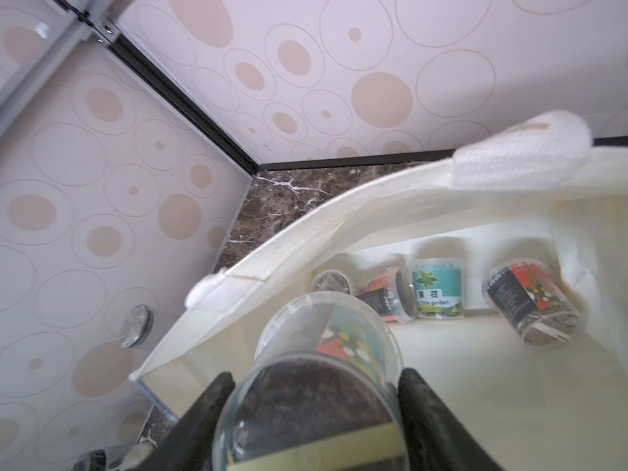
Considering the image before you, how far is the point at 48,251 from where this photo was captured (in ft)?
1.551

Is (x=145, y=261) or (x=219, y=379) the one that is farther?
(x=145, y=261)

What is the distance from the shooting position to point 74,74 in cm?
47.7

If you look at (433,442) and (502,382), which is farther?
(502,382)

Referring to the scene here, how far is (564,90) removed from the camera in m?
0.327

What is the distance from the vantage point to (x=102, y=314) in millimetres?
543

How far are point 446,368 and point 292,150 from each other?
0.527 metres

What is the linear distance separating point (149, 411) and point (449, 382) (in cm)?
67.8

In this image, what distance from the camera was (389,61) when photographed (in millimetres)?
378

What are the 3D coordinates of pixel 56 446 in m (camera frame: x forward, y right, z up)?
(0.505, -0.487, -0.371)

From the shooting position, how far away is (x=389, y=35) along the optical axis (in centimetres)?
34.7

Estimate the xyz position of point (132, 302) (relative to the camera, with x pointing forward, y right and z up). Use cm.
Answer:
(58.4, -39.8, -13.8)

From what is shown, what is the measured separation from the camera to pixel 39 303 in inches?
18.47

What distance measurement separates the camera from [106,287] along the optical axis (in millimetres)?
545

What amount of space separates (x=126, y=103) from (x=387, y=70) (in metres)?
0.517

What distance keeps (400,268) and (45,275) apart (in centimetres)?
60.5

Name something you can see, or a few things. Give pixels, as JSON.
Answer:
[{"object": "teal-labelled seed jar", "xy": [325, 358]}]

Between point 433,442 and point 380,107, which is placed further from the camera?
point 380,107
